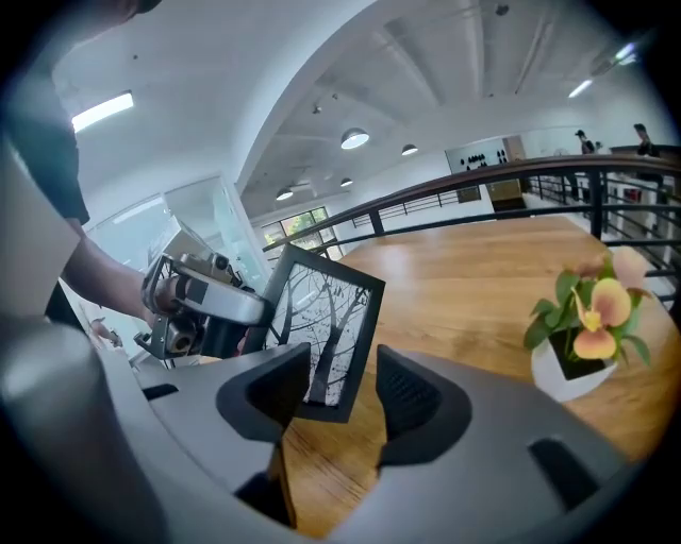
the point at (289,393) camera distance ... 79 mm
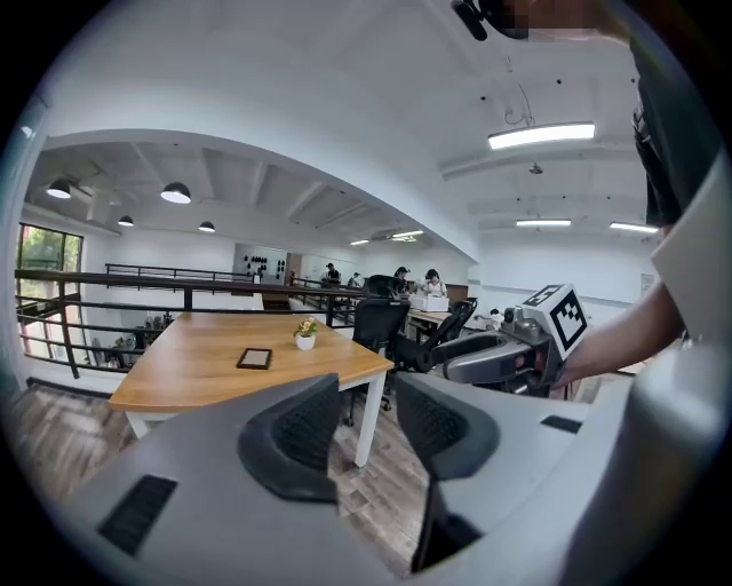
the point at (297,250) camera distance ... 5637 mm
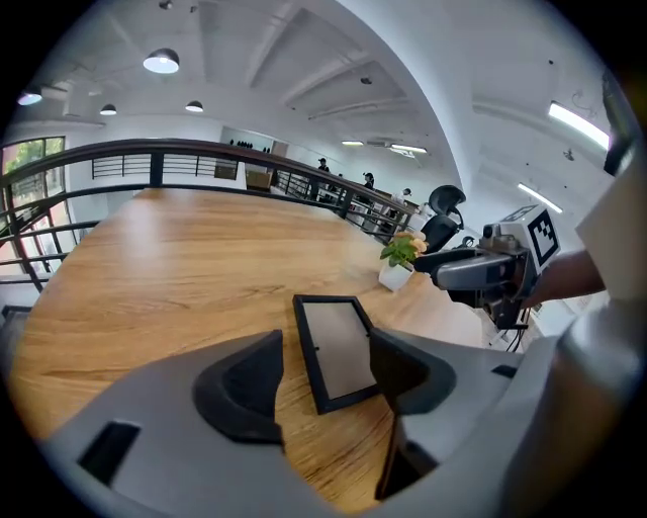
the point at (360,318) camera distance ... 226 mm
